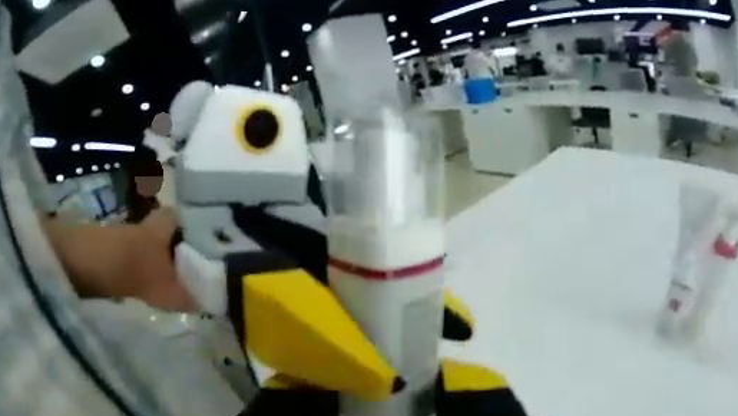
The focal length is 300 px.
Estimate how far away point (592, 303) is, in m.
0.335
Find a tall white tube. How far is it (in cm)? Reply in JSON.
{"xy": [384, 182], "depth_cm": 7.6}
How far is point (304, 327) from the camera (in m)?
0.078
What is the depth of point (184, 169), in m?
0.114
